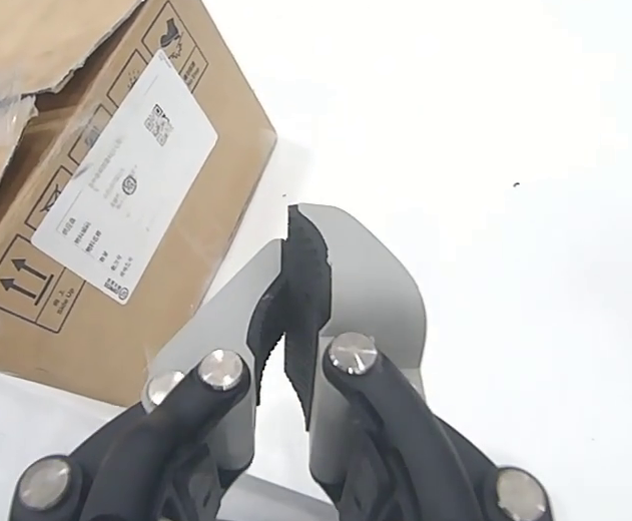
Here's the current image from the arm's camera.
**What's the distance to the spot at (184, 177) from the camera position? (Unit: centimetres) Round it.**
30 cm.

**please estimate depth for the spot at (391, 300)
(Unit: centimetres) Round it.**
About 10 cm from the camera.

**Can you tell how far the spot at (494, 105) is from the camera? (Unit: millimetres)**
Roughly 343 mm from the viewpoint.

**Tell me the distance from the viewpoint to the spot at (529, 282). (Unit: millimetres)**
Maybe 282 mm.

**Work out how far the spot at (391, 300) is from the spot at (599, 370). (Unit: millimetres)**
208 mm

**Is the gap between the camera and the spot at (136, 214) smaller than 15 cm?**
no

